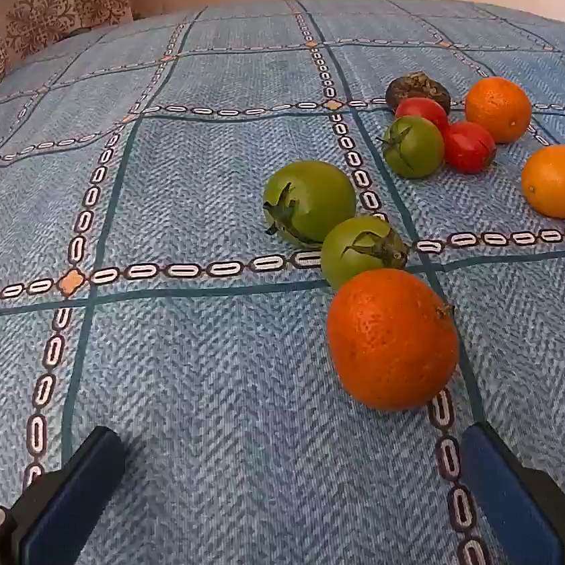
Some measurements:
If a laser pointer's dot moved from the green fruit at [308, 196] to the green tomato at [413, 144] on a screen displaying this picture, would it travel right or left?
Right.

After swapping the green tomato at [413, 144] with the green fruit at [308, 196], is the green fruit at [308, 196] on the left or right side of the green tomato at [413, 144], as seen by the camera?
Right.

